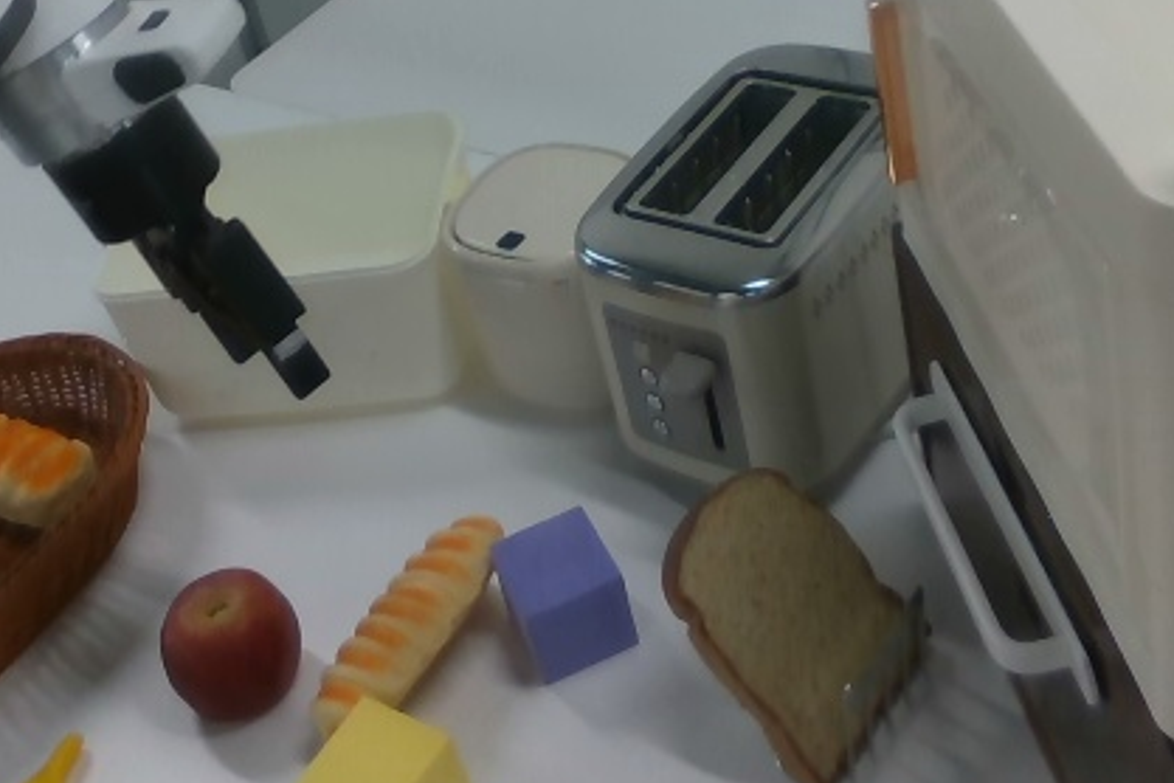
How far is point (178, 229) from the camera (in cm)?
84.0
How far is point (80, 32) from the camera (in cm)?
80.2
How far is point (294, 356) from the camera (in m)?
0.85
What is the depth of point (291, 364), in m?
0.85
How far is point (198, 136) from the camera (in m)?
0.86
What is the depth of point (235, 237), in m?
0.82
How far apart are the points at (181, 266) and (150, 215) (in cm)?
3.8
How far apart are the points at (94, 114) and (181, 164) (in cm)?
5.5
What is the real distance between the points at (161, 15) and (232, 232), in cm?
11.0
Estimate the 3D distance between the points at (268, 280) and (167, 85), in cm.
10.7
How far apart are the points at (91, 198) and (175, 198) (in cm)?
4.0
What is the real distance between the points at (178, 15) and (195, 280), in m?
0.14
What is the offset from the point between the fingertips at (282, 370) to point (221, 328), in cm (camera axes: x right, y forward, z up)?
-3.8, 2.7, 2.0
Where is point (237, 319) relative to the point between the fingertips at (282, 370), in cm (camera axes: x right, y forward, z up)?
-1.4, -6.5, 3.4
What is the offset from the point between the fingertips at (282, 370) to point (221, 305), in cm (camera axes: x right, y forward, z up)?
-2.2, -6.2, 4.1
